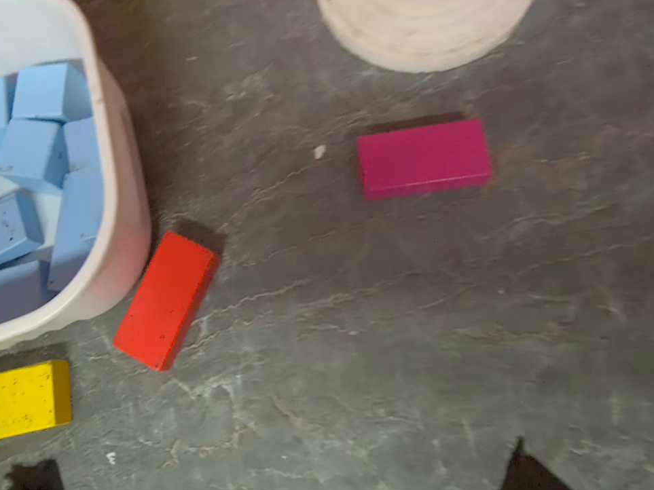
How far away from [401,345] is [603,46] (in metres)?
0.178

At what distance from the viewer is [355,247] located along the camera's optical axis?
23.7 cm

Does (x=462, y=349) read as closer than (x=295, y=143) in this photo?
Yes

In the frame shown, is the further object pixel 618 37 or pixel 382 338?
pixel 618 37

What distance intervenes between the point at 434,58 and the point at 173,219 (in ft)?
0.529

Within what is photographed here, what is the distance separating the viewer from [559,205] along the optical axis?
0.235 m

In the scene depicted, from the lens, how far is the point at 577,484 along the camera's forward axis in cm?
21.0

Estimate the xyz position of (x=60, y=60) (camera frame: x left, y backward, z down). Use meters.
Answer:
(0.152, -0.241, -0.098)

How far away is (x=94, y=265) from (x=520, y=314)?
0.191m

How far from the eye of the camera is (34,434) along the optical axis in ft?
0.739

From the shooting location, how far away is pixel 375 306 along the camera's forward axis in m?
0.230

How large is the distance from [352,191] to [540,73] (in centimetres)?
11.3

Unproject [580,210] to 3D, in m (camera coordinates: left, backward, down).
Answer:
(-0.120, -0.235, -0.016)

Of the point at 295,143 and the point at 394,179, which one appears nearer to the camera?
the point at 394,179

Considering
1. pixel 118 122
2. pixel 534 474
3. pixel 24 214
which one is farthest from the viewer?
pixel 24 214

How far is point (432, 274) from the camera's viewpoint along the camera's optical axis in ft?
0.761

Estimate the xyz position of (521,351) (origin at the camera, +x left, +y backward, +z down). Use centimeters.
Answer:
(-8.7, -22.2, 4.5)

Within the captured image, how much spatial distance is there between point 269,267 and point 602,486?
170 mm

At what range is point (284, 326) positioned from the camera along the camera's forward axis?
9.08 inches

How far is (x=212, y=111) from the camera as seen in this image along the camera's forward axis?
258 mm

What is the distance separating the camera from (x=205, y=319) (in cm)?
23.3

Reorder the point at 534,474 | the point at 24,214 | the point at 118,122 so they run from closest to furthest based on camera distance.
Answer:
1. the point at 534,474
2. the point at 118,122
3. the point at 24,214

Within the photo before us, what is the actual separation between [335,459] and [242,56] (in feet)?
0.686
